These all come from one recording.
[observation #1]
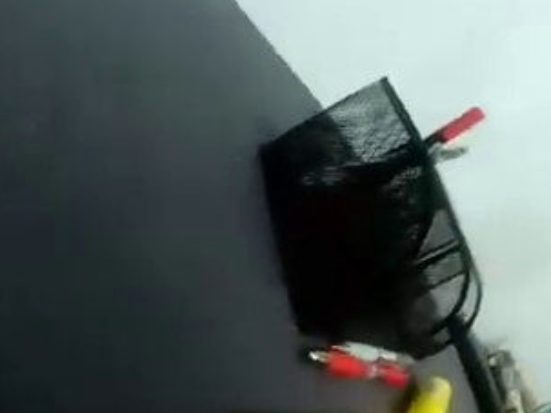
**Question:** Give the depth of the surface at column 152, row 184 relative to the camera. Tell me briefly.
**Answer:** Looks like 5.8 inches.

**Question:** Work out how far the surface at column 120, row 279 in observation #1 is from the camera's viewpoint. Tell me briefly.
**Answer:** About 4.3 inches.

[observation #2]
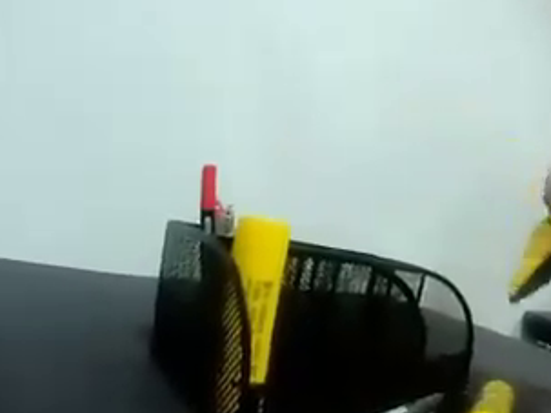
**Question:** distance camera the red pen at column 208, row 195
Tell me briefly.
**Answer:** Somewhere near 8.5 inches.

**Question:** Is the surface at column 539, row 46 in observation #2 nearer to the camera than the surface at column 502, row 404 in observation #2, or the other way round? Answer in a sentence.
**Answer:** It looks like the surface at column 502, row 404 in observation #2 is nearer.

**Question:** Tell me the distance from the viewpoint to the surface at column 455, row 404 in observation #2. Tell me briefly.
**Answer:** Somewhere near 9.6 inches.

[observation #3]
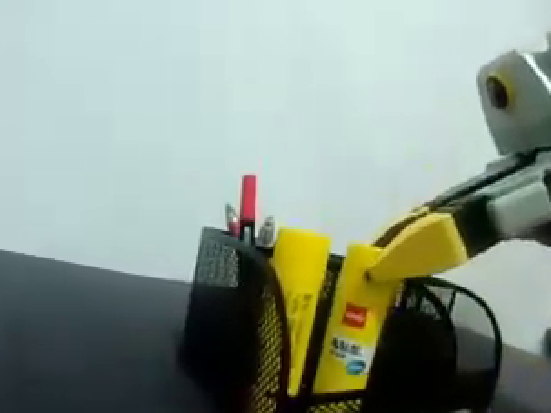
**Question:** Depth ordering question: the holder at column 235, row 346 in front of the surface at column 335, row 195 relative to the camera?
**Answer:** yep

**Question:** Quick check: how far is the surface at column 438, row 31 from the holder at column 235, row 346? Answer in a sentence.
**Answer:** It comes to 32.2 inches.

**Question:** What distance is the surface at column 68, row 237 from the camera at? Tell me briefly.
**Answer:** 19.8 inches or so.

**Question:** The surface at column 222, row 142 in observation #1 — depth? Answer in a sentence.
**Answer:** The surface at column 222, row 142 in observation #1 sits about 8.8 inches away.

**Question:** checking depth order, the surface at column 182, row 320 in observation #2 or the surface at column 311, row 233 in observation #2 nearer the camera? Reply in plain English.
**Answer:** The surface at column 182, row 320 in observation #2, by the look of it.

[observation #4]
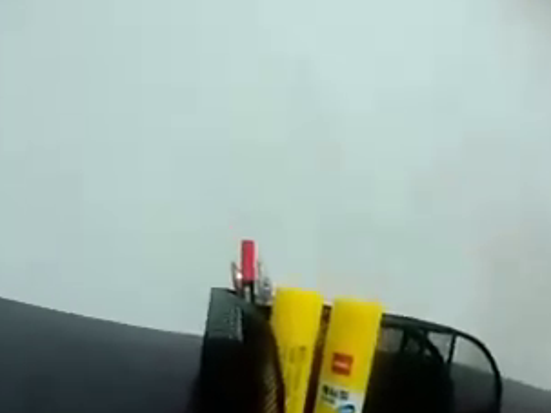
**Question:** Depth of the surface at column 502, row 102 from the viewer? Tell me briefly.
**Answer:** 35.0 inches, roughly.

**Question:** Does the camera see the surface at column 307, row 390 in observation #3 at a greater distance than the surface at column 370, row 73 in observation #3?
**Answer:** nope

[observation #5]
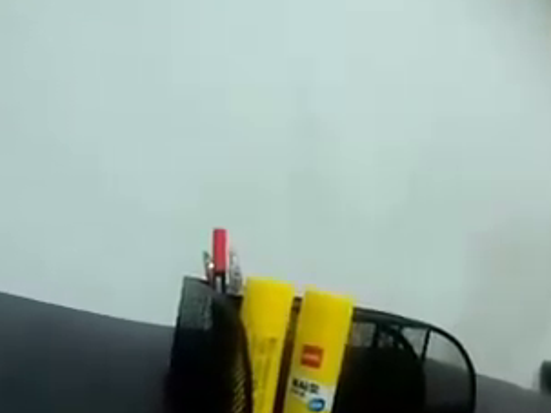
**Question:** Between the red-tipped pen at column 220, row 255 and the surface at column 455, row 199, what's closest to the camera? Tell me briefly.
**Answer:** Looks like the red-tipped pen at column 220, row 255.

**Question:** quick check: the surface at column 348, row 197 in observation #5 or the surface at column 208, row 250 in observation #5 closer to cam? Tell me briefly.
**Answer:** The surface at column 208, row 250 in observation #5, I think.

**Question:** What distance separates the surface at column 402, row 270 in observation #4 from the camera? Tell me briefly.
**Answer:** 29.1 inches from the camera.

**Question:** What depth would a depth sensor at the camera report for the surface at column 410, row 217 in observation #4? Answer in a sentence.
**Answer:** It's about 29.7 inches away.

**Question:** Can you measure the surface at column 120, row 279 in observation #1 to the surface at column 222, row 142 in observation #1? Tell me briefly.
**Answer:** Roughly 5.1 inches.

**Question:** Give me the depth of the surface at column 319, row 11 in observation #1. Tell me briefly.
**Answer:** 19.5 inches from the camera.

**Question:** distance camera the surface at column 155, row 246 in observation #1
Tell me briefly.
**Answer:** Roughly 5.2 inches from the viewpoint.

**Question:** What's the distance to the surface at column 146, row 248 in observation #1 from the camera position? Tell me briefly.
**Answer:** 5.0 inches.

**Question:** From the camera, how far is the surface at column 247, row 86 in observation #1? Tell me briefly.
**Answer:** Maybe 12.8 inches.

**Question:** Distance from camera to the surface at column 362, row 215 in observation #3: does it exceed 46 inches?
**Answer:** nope

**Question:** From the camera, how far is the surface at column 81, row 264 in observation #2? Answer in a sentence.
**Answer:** Its depth is about 20.2 inches.

